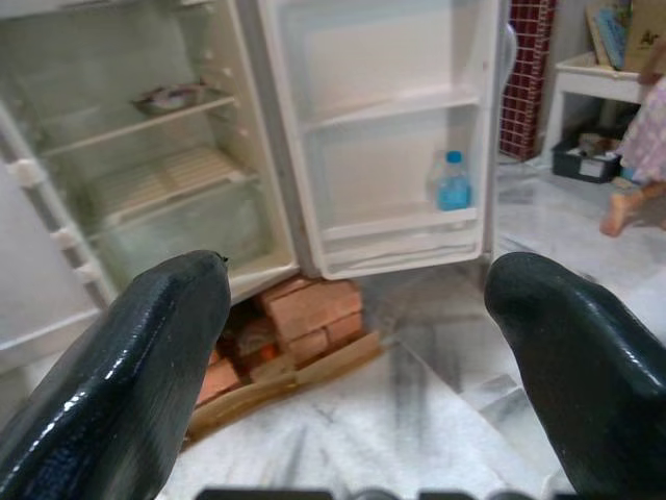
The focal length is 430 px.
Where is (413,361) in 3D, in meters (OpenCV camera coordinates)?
(0.188, 0.276, 1.042)

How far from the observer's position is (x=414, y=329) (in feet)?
3.68

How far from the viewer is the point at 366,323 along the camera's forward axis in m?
1.17

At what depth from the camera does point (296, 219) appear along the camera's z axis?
926 mm

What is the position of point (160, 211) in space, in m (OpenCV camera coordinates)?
(-0.364, -0.077, 0.878)

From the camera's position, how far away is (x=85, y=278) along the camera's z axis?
2.518ft

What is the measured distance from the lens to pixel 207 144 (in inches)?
42.78

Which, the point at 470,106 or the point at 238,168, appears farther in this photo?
the point at 238,168

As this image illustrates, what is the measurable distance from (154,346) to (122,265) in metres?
0.92

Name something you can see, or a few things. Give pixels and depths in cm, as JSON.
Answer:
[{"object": "dark dish", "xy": [172, 98], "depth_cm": 82.4}]

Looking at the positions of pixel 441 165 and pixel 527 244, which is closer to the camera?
pixel 441 165

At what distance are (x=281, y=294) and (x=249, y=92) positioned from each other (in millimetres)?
468

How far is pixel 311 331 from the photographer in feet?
3.23

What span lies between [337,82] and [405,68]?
4.80 inches

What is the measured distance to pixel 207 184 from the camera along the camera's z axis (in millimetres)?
909

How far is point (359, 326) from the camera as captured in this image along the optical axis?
41.18 inches

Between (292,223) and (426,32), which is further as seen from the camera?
(292,223)

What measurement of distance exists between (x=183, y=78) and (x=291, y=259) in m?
0.50
